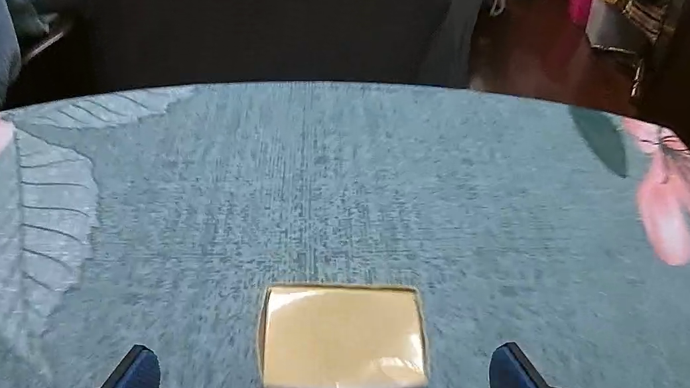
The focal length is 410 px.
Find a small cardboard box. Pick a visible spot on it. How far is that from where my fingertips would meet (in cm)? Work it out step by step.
Where the fingertips would meet: pixel (320, 337), depth ≈ 13.1 cm
Small cardboard box: pixel (345, 345), depth ≈ 11.9 cm
Ahead = object depth - fingertip depth = 11.9 - 13.1 = -1.2 cm
Right of the fingertips ≈ 0.7 cm
Down from the fingertips ≈ 0.0 cm
Straight-line distance = √(ahead² + right² + down²) = √((-1.2)² + 0.7² + 0.0²) = 1.4 cm
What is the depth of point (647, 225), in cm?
17.9
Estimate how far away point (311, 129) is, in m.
0.212
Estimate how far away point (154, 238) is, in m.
0.166
